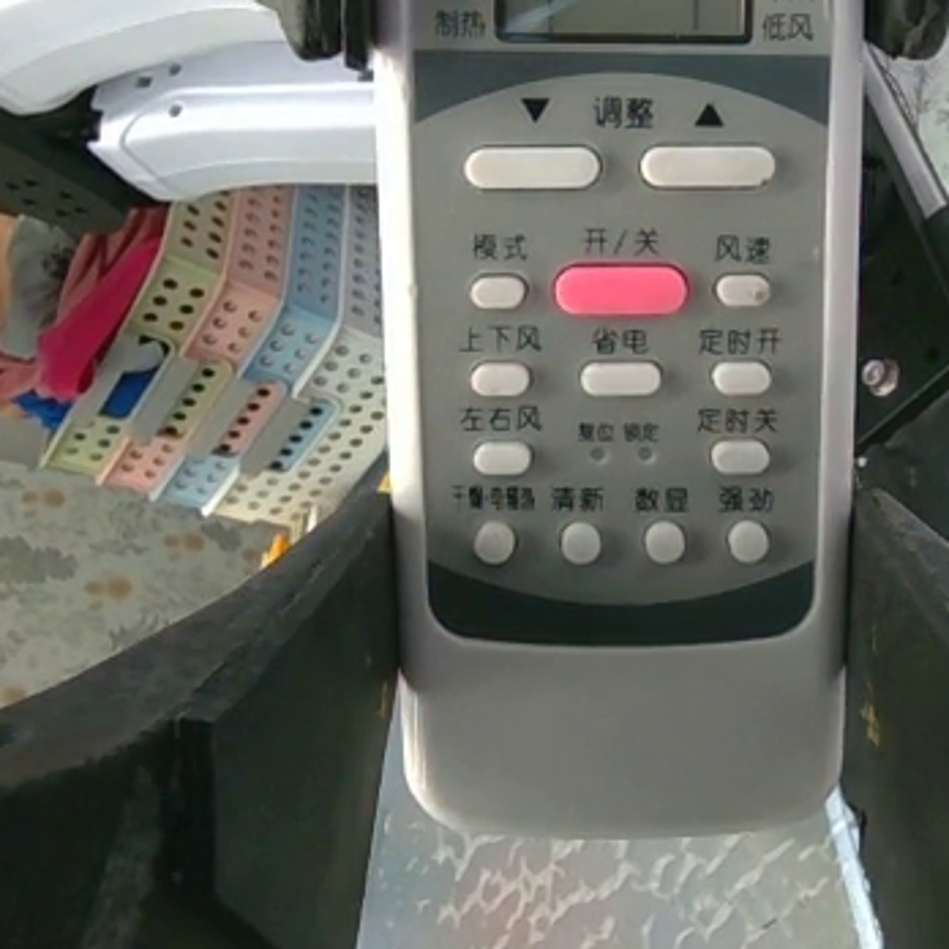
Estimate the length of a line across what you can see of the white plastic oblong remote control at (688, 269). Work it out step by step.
True span ~ 4.9 cm
Opposite edges: (388, 269), (854, 269)
Span in pixels = 854 - 388 = 466 px
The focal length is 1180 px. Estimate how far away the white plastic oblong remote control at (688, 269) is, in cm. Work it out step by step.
Distance from the camera = focal length * true span / span in pixels = 1180 * 4.9 / 466 = 12.4 cm
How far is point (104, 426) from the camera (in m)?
0.725
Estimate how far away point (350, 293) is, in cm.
71.8
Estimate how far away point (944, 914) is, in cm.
9.5
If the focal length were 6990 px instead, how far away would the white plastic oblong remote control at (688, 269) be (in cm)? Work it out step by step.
Distance from the camera = focal length * true span / span in pixels = 6990 * 4.9 / 466 = 73.5 cm
